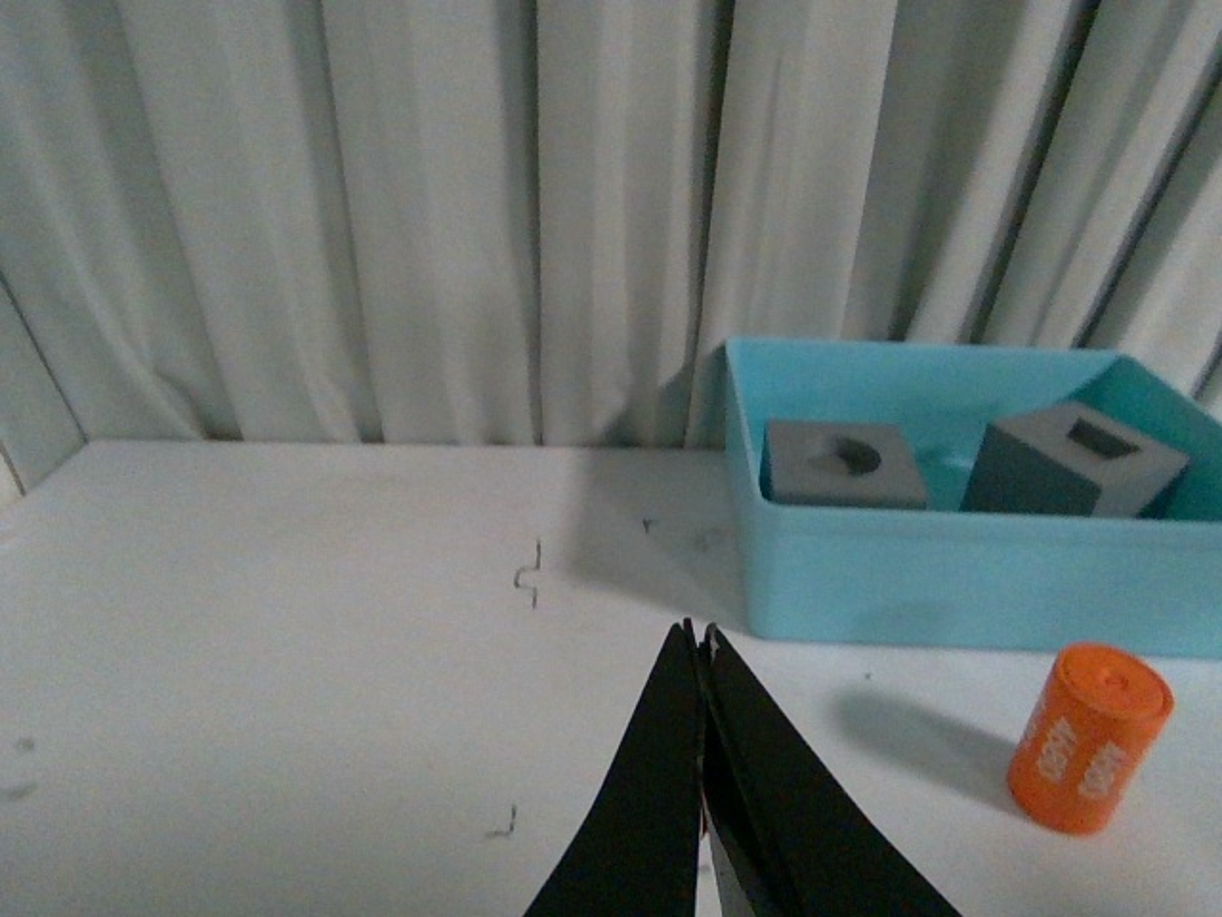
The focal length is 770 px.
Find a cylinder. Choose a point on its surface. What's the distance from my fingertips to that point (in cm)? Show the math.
Where the fingertips would meet: at (677, 630), depth ≈ 10.2 cm
Cylinder: at (1089, 738), depth ≈ 32.4 cm
Forward = object depth - fingertip depth = 32.4 - 10.2 = 22.2 cm
Right of the fingertips ≈ 19.7 cm
Down from the fingertips ≈ 9.4 cm
Distance = √(forward² + right² + down²) = √(22.2² + 19.7² + 9.4²) = 31.1 cm
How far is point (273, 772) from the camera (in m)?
0.38
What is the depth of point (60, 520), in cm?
55.2
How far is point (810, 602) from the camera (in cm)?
44.1
